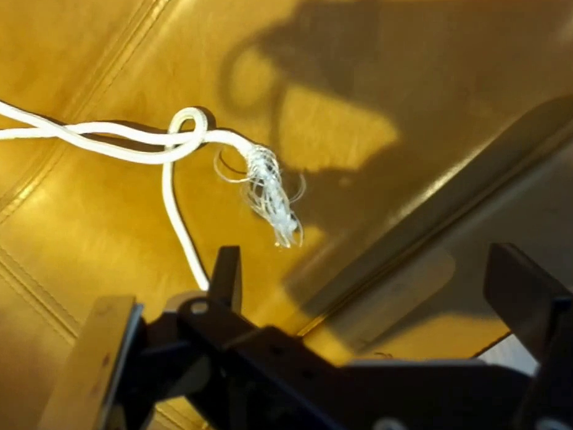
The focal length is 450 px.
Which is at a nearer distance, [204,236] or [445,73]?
[445,73]

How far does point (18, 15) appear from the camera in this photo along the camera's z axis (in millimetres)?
277

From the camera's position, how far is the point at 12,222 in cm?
31.1

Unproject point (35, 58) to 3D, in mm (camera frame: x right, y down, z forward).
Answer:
(-158, -98, 283)

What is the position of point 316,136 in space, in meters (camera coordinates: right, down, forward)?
(0.018, -0.047, 0.270)

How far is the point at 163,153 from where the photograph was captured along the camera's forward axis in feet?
0.93

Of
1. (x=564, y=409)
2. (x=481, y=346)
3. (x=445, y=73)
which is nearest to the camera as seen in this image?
(x=564, y=409)

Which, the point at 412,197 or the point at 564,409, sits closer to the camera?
the point at 564,409

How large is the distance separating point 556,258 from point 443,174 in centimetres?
8.5

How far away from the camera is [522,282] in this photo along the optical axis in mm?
138

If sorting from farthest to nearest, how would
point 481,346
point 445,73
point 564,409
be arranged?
point 481,346
point 445,73
point 564,409

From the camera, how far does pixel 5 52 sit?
284 mm

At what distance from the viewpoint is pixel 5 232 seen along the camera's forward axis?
0.31 metres

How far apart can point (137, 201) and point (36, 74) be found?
0.10 metres

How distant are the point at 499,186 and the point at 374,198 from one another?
2.78 inches

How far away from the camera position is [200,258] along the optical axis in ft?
0.99

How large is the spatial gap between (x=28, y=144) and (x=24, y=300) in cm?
10.5

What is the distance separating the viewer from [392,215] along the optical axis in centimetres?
27.5

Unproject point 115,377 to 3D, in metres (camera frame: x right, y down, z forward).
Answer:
(-0.034, 0.033, 0.091)

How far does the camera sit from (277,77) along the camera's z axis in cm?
26.6

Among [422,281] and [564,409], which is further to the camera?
[422,281]

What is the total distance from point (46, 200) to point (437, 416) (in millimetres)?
299

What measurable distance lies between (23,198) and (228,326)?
0.26 meters
